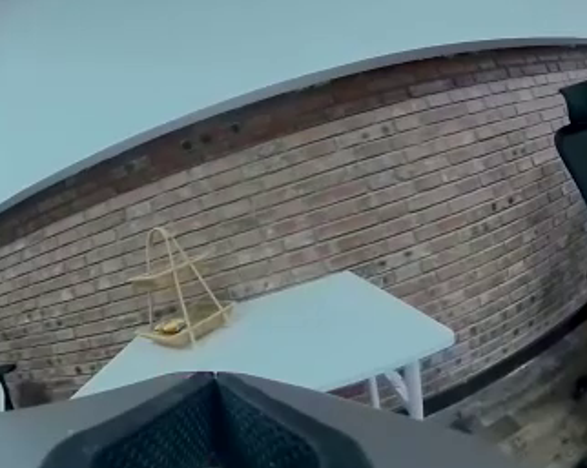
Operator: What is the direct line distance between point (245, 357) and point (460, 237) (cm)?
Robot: 96.6
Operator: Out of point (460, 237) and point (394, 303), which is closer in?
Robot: point (394, 303)
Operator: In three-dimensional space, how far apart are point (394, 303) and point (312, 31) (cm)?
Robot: 89.6
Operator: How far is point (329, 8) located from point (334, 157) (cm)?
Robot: 55.3
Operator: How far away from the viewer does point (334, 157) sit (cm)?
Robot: 101.9
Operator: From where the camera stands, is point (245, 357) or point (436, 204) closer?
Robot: point (245, 357)
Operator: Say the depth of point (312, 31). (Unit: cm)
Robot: 87.0
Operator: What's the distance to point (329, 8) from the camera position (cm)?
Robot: 87.4
